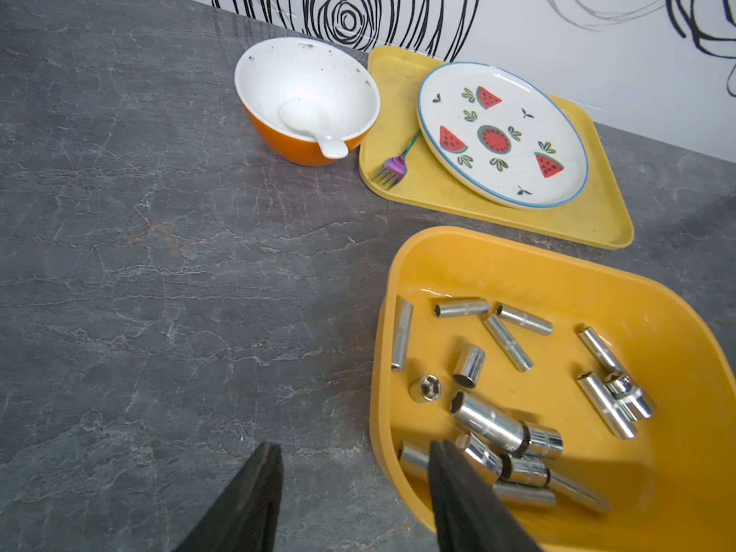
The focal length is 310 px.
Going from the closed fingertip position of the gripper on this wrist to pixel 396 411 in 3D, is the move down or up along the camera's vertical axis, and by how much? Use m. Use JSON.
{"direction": "down", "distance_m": 0.035}

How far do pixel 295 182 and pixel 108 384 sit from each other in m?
0.194

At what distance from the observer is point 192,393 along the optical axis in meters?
0.187

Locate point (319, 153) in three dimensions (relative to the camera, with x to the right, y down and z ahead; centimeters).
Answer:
(-3.9, -9.0, 24.4)

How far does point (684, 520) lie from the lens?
210 mm

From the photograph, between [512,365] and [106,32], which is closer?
[512,365]

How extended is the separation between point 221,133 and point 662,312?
1.284 ft

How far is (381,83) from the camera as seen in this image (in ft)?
1.189

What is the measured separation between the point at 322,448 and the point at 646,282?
0.259 metres

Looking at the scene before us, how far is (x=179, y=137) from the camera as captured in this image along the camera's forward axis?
266 millimetres

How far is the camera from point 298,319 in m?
0.225

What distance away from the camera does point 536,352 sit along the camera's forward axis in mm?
262

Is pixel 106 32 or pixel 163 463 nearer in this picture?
pixel 163 463

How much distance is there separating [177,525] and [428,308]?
0.204 m

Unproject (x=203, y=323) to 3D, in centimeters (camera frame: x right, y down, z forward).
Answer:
(-11.4, 3.1, 20.6)

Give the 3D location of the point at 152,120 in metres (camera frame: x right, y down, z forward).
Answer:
(-0.192, -0.129, 0.266)

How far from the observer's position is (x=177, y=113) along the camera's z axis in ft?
0.906

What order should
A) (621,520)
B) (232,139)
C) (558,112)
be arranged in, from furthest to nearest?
(558,112) > (232,139) > (621,520)

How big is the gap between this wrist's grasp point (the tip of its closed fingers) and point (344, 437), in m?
0.116

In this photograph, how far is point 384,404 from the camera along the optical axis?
0.153 meters

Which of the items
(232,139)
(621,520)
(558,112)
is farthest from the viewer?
(558,112)

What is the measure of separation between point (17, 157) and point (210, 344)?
0.670ft

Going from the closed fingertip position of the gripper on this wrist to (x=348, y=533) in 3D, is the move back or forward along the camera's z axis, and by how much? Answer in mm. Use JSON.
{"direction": "forward", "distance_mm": 84}

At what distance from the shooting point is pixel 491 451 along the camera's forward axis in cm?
20.5

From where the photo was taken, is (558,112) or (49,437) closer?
(49,437)

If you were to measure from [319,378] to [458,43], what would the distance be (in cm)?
42.8

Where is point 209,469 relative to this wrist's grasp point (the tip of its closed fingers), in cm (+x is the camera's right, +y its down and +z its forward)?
(-8.8, 5.4, 7.9)
